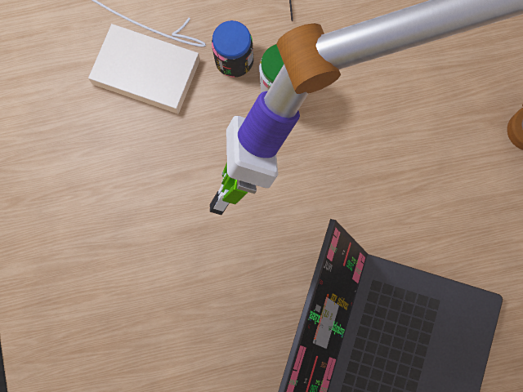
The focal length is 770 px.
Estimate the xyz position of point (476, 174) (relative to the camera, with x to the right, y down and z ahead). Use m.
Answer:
(0.355, -0.036, 1.271)

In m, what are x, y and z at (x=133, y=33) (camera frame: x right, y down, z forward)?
(-0.216, -0.275, 1.300)

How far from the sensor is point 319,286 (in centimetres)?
104.7

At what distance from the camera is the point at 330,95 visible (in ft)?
4.276

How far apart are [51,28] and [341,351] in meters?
0.740

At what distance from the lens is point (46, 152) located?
129.2 centimetres

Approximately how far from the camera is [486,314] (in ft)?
3.977

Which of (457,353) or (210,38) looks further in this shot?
(210,38)

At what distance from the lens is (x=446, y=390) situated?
46.82 inches

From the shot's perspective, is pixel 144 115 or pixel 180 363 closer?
pixel 180 363

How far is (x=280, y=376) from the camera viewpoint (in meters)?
1.210

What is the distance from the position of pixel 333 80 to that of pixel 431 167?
1.574ft

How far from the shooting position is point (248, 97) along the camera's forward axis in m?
1.305

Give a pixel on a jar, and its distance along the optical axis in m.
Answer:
[233,48], 1.223 m

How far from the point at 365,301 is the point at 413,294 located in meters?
0.076

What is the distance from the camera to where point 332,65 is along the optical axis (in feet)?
2.683

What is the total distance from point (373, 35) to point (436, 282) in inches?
21.67
